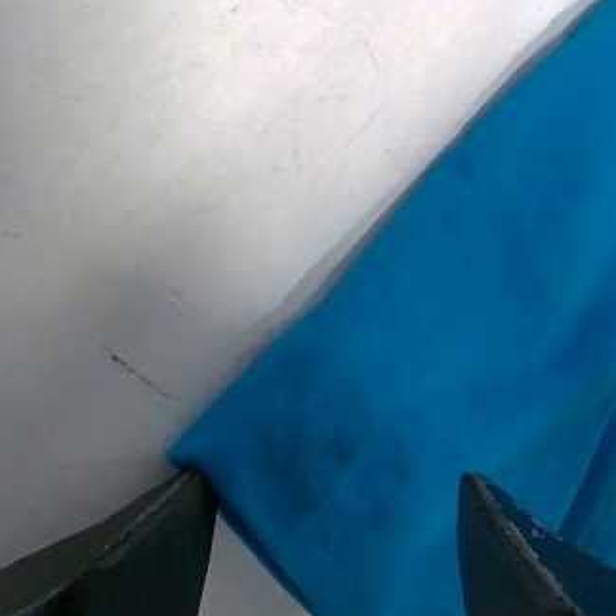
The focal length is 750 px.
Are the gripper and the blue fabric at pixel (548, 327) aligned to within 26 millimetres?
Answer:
no
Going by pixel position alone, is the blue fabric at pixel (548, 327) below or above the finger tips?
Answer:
In the image, the blue fabric at pixel (548, 327) is above the finger tips.
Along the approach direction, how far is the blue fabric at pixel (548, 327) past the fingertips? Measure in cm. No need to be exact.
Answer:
Something like 7 centimetres.
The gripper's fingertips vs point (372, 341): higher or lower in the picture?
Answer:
In the picture, the gripper's fingertips appear lower than point (372, 341).
